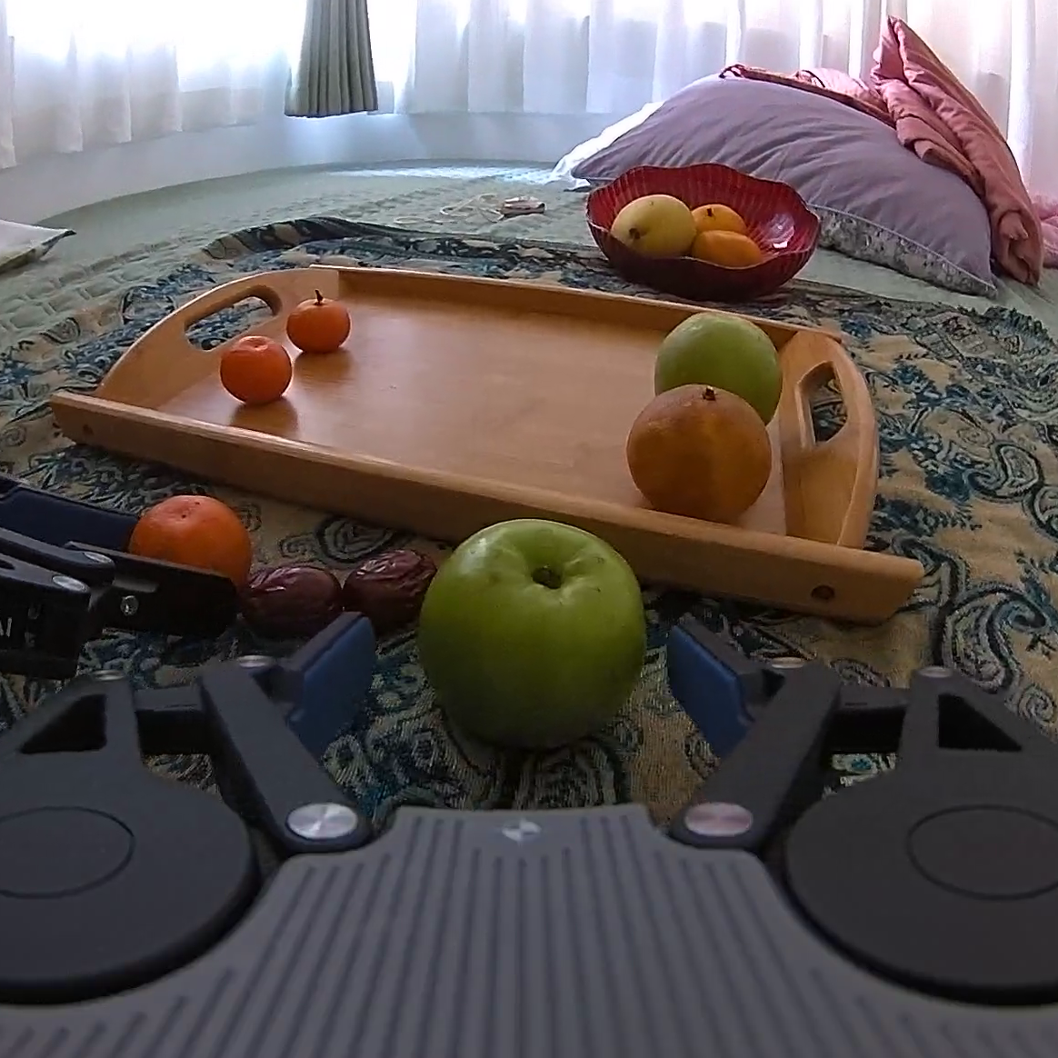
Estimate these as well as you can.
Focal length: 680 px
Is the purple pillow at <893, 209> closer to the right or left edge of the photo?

Right.

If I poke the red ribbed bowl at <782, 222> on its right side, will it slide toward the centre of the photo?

Yes.

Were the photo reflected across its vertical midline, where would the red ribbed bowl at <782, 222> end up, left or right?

Left.

